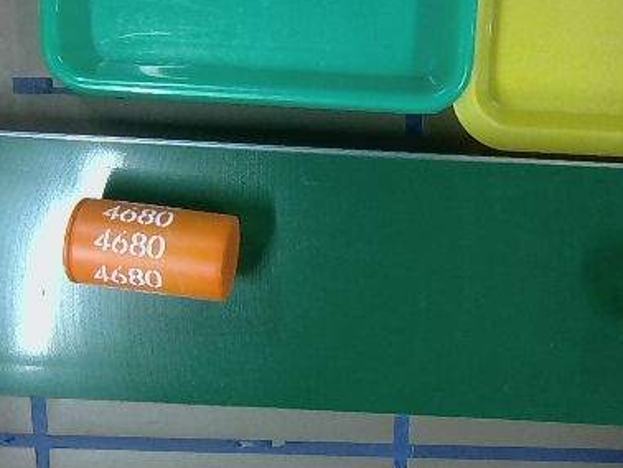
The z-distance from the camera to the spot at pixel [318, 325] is 433 mm.
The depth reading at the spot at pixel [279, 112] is 480 mm.
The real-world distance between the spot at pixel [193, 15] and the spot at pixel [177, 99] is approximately 55 mm.
